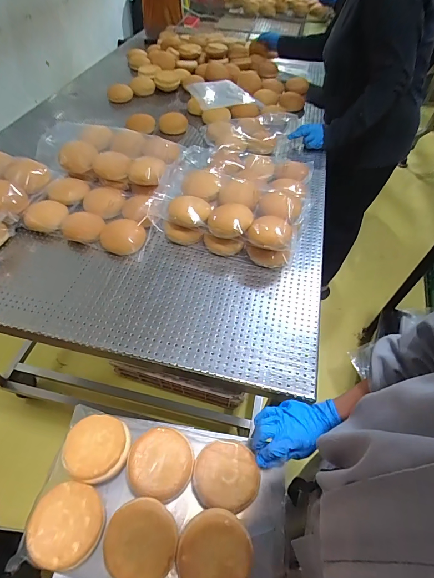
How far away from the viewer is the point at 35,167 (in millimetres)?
803

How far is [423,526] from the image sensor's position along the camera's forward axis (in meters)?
0.17

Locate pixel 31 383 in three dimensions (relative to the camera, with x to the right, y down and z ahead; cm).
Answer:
(-73.8, 37.5, 127.6)

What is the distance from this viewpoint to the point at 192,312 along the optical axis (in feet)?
2.14

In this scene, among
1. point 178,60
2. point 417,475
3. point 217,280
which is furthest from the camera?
point 178,60

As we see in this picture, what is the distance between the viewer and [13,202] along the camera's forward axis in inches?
29.72

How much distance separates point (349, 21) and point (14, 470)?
174.1 cm

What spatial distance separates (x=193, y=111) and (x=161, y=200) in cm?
68.5

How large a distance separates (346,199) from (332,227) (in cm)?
16.9

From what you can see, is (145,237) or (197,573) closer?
(197,573)

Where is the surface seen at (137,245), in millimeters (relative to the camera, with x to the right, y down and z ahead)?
(-181, -99, 730)

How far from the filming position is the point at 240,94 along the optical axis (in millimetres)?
1238

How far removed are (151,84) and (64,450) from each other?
4.397 ft

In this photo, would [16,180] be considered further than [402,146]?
No

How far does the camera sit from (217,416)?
3.850 feet

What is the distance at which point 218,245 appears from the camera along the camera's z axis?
2.394 feet

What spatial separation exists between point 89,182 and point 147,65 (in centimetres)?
97.3

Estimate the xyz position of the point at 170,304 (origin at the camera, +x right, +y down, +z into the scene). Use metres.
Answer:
(-0.097, 0.031, 0.659)

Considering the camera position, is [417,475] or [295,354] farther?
[295,354]

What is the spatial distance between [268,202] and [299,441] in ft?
1.72

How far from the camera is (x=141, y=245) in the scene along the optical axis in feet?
2.43

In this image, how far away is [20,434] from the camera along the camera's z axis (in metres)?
1.24

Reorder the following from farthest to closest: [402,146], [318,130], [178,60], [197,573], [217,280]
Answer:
1. [178,60]
2. [402,146]
3. [318,130]
4. [217,280]
5. [197,573]
